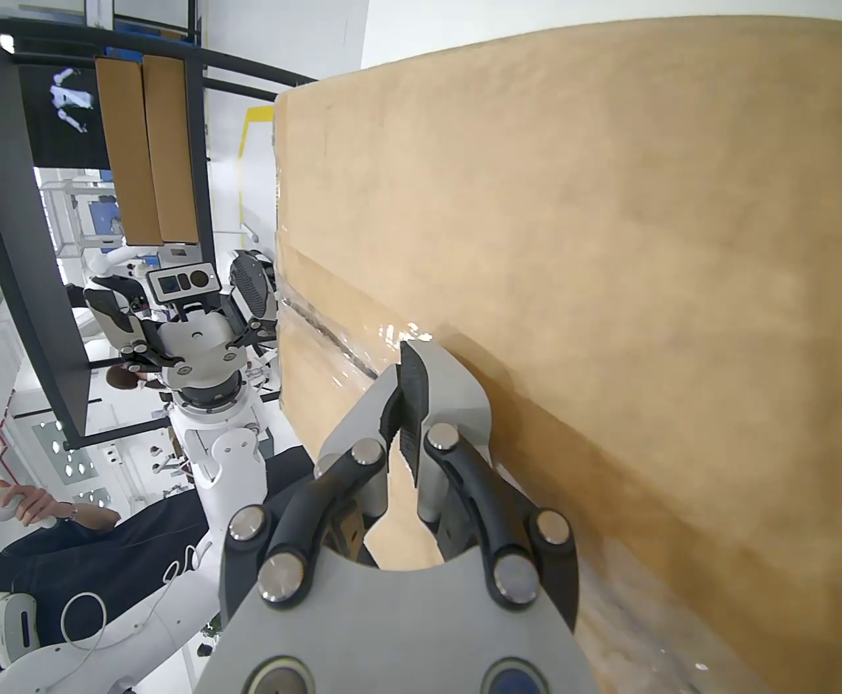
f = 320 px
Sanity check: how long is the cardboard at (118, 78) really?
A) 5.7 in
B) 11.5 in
B
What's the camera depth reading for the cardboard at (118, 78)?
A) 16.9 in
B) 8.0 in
A
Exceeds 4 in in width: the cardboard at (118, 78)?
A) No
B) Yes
A
